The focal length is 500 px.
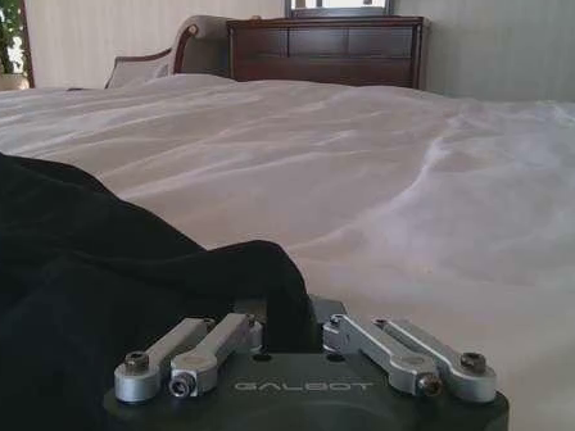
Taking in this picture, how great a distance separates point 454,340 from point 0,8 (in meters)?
5.146

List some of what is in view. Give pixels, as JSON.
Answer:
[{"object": "dark cloth", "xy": [0, 321]}]

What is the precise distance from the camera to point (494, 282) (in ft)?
0.889

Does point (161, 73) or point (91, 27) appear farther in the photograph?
point (91, 27)

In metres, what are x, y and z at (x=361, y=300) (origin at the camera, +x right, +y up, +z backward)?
(0.037, -0.043, -0.256)

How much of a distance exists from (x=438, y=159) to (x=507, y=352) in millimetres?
361

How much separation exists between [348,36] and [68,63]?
2.496 metres

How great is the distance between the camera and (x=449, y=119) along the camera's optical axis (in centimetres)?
87.6

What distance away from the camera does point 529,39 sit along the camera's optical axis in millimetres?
2917

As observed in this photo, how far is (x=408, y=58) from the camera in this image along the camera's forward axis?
271.7cm

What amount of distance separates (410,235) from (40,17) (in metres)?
4.515

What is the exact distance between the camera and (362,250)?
325 mm

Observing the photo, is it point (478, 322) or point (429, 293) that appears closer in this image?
point (478, 322)

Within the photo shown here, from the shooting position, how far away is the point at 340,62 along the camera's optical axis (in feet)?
9.302

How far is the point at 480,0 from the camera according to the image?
2.936 metres

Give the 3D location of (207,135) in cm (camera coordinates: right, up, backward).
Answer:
(-10.6, 10.6, -65.7)

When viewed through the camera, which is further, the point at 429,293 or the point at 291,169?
the point at 291,169

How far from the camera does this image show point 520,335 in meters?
0.214
